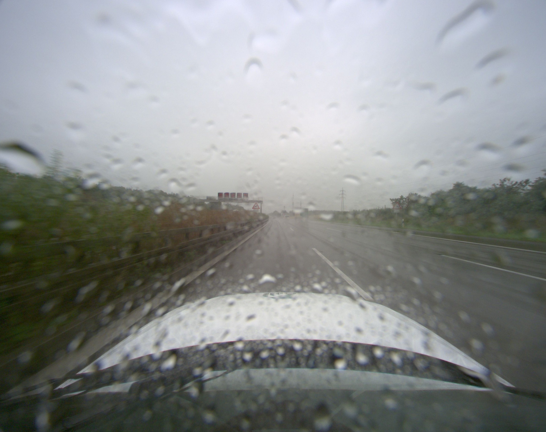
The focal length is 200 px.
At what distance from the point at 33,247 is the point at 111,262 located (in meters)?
1.17

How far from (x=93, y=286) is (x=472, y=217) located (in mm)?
26643

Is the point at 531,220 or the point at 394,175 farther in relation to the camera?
the point at 394,175

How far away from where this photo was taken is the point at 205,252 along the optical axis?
7954mm

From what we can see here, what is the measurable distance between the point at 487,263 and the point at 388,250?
2289cm

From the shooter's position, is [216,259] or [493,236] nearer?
[216,259]

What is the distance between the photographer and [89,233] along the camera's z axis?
129 inches

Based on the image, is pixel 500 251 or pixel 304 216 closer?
pixel 500 251

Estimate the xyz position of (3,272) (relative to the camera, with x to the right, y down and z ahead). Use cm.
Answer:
(-311, 65, 233)

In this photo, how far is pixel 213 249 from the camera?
28.0 ft

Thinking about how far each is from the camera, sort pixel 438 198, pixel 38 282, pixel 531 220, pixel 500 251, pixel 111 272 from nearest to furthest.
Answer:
pixel 38 282
pixel 111 272
pixel 500 251
pixel 531 220
pixel 438 198

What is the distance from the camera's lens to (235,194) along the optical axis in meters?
30.3

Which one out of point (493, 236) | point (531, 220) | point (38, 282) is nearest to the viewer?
point (38, 282)

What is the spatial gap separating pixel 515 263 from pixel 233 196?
27860mm

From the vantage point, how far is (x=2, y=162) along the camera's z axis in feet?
8.10

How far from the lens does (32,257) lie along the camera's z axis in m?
2.62

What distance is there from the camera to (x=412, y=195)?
101 ft

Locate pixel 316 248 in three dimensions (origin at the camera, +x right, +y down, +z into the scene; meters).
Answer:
(1.76, 1.49, 9.17)

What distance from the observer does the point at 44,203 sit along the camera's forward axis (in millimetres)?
2684

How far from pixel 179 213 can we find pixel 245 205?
23514mm

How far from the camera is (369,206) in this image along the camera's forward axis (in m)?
27.9

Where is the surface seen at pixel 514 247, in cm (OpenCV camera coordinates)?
(1031, 140, 887)

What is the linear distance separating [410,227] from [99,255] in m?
25.1
